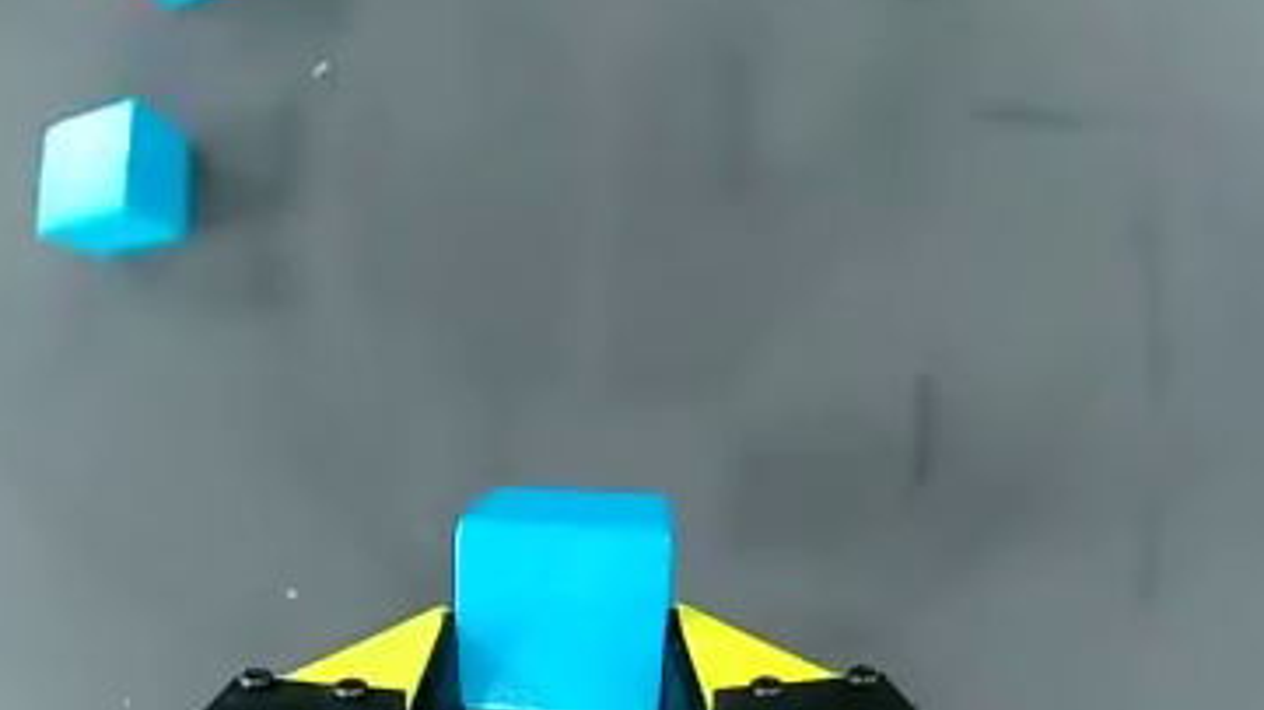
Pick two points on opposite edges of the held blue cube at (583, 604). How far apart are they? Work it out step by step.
True size ≈ 2.9 cm
Endpoints: (451, 600), (668, 608)
Apparent size = √((668 - 451)² + (608 - 600)²) = 217 px
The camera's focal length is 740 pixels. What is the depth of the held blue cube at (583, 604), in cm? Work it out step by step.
Distance from the camera = focal length × true size / apparent size = 740 × 2.9 / 217 = 9.9 cm
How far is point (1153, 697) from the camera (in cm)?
15.7
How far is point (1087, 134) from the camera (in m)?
0.17
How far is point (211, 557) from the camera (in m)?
0.17
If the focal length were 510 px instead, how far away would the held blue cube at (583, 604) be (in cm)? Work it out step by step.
Distance from the camera = focal length × true size / apparent size = 510 × 2.9 / 217 = 6.8 cm
